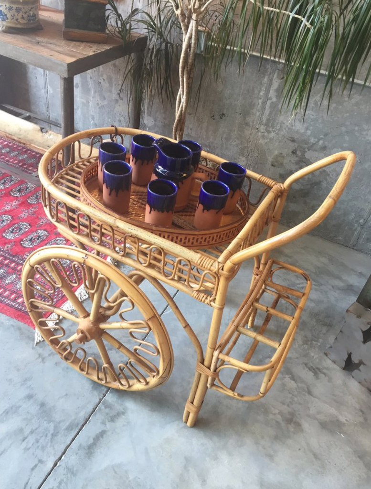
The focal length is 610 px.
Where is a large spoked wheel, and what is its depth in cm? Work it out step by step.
Position in the image: (97, 322)
Endpoints: (29, 256), (164, 381)
Size in the image = sqrt((164 - 29)^2 + (381 - 256)^2) = 184 px
Actual size: about 49.6 cm
Distance from the camera = focal length * actual size / size in the image = 610 * 49.6 / 184 = 164.4 cm
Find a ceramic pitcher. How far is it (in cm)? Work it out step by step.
Position in the image: (176, 168)
Endpoints: (164, 137), (187, 203)
Size in the image = sqrt((187 - 164)^2 + (203 - 137)^2) = 70 px
Actual size: about 17.5 cm
Distance from the camera = focal length * actual size / size in the image = 610 * 17.5 / 70 = 152.5 cm
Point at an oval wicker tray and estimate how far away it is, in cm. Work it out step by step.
Position in the image: (180, 218)
Endpoints: (81, 192), (240, 230)
Size in the image = sqrt((240 - 81)^2 + (230 - 192)^2) = 163 px
Actual size: about 40.9 cm
Distance from the camera = focal length * actual size / size in the image = 610 * 40.9 / 163 = 153.1 cm
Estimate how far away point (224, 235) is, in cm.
148.8
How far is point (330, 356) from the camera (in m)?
1.951
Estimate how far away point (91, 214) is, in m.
1.424
